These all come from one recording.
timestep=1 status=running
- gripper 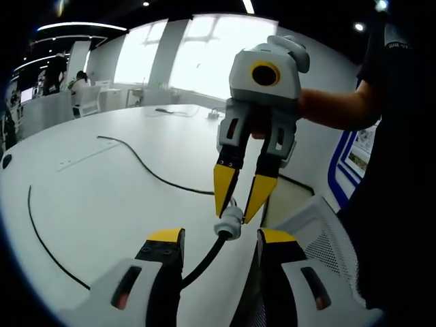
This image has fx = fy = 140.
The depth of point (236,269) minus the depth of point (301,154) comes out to -1.975 meters.
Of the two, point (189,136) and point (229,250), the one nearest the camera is point (229,250).
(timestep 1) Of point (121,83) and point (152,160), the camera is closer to point (152,160).
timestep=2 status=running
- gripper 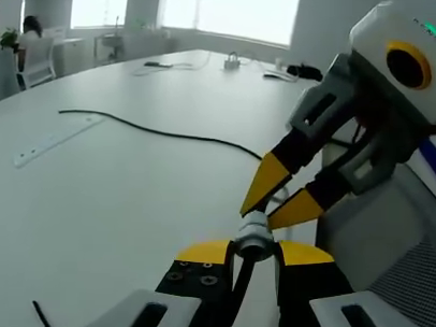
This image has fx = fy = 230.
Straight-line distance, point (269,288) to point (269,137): 0.432 meters.
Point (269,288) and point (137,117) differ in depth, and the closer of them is point (269,288).
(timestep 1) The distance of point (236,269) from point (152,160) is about 0.410 meters.
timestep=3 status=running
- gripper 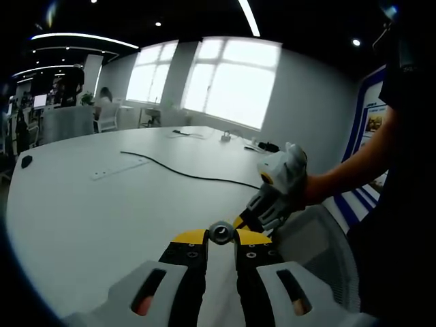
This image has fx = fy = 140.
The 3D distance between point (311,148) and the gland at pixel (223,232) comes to 2.551 meters.
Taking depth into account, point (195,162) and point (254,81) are 2.286 meters apart.
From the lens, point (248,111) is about 2.497 meters away.
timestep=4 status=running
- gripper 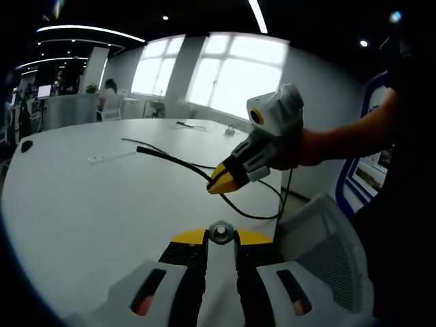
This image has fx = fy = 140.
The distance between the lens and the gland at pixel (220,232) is 0.118 meters.
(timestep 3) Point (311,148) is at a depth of 2.108 meters.
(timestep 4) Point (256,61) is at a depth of 2.154 meters.
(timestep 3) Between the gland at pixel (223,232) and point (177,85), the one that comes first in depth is the gland at pixel (223,232).
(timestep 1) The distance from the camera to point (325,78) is 1.539 meters.
